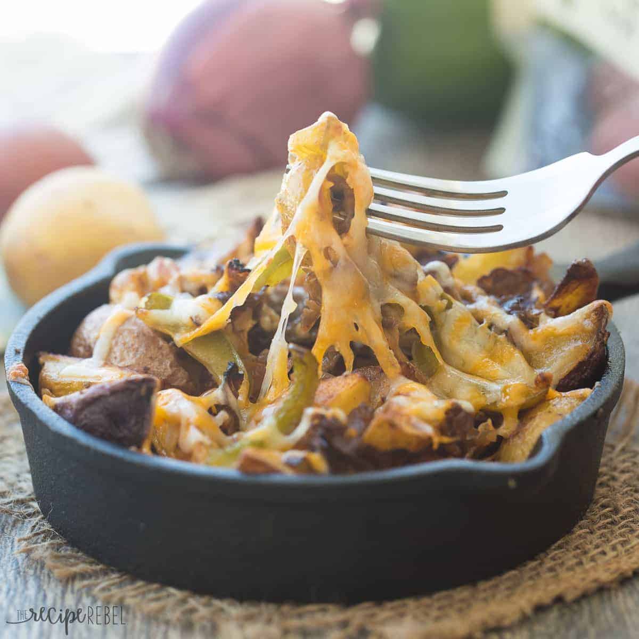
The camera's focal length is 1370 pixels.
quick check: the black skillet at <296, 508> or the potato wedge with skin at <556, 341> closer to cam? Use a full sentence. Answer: In the comparison between the black skillet at <296, 508> and the potato wedge with skin at <556, 341>, the closer to the camera is the black skillet.
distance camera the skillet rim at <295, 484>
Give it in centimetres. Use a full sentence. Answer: The camera is separated from the skillet rim at <295, 484> by 30.9 centimeters.
